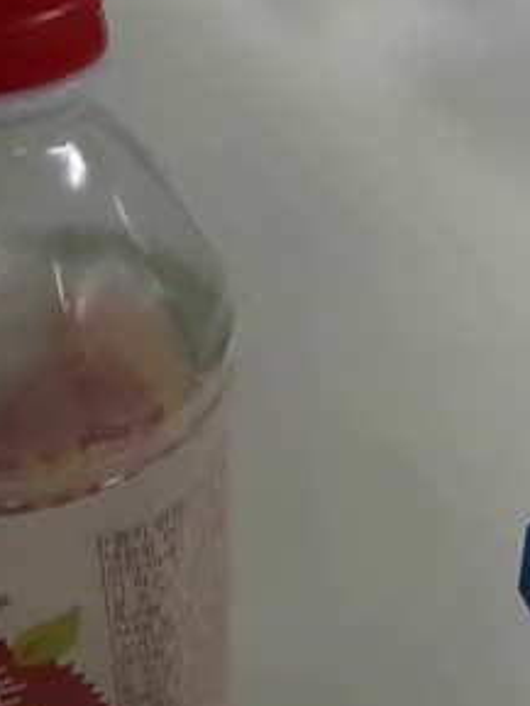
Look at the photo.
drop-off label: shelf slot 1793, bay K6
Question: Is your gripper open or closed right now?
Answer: I can't tell, because my gripper's fingers aren't clearly visible in this picture.

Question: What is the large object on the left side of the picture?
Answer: It is a clear plastic bottle with a label.

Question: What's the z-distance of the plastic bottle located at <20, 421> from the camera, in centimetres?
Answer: 11.4

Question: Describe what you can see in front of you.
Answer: A clear plastic bottle with a red top and a printed label stands on the left, cut off by the edge of the picture. Behind it is a plain, pale grey surface that looks slightly blurry. A small bit of something dark blue pokes in at the right edge.

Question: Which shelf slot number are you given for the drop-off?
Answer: Slot 1793

